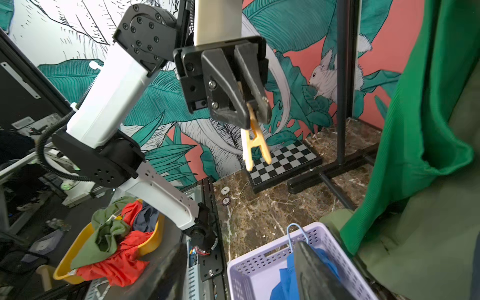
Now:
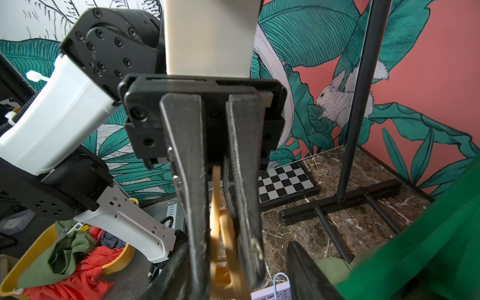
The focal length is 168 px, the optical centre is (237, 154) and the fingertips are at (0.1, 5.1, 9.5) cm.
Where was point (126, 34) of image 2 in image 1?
[155, 19]
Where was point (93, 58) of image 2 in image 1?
[134, 39]
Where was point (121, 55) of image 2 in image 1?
[153, 34]
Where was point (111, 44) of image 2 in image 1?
[146, 27]
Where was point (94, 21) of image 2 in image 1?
[134, 13]
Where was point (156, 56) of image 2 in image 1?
[176, 34]
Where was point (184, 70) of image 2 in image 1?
[205, 40]
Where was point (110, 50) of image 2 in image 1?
[146, 31]
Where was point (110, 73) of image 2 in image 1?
[145, 49]
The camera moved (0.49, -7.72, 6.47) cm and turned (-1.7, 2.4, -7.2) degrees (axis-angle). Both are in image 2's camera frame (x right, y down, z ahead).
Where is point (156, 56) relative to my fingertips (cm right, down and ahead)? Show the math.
Match in image 1: (176, 34)
Lens distortion: small, but non-square pixels can throw off triangulation
Depth ≈ 14.4 cm
Right of the camera ≈ -7.0 cm
Down from the camera ≈ -7.8 cm
Offset = (right, down, depth) - fingertips = (-7.0, -7.8, 14.4) - (0.1, 5.1, 9.5) = (-7.1, -12.9, 4.9) cm
Would closing now pinch that exact spot? no
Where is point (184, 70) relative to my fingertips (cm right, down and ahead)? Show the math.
Match in image 1: (205, 40)
Lens distortion: small, but non-square pixels can throw off triangulation
Depth ≈ 11.0 cm
Right of the camera ≈ -3.5 cm
Down from the camera ≈ -5.1 cm
Offset = (right, down, depth) - fingertips = (-3.5, -5.1, 11.0) - (0.1, 5.1, 9.5) = (-3.6, -10.2, 1.5) cm
Would closing now pinch that exact spot? no
